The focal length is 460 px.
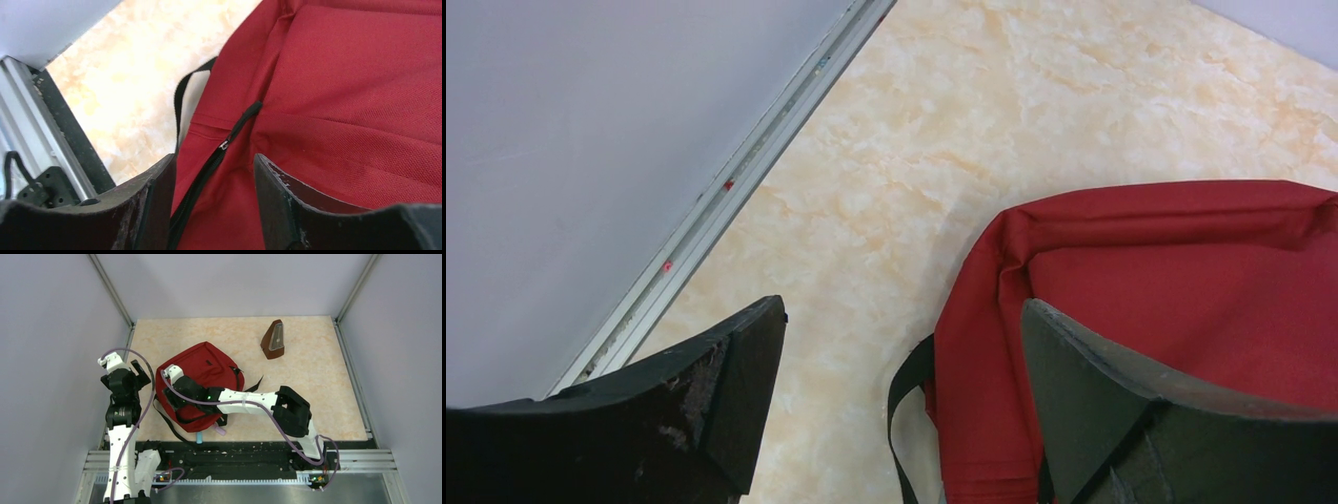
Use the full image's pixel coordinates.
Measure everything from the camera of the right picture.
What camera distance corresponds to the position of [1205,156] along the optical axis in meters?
0.447

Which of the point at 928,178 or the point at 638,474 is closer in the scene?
the point at 638,474

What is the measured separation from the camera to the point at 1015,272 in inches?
12.96

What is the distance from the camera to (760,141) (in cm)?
44.5

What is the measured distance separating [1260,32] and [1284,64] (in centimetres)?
4.6

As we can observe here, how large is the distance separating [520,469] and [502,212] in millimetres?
280

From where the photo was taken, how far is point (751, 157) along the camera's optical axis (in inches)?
17.27

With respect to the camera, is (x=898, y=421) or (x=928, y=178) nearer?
(x=898, y=421)

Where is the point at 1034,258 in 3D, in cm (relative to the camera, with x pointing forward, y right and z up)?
(32.7, 9.7, -0.5)

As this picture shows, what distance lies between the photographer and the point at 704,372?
0.091m

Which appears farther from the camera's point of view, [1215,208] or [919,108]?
[919,108]

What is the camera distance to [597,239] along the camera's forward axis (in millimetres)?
337

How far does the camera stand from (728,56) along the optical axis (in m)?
0.370

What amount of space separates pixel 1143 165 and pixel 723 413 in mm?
451

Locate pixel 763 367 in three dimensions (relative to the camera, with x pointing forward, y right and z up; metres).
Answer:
(0.129, -0.038, -0.033)

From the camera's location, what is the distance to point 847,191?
1.322 ft

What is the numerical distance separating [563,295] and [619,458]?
13.42 inches
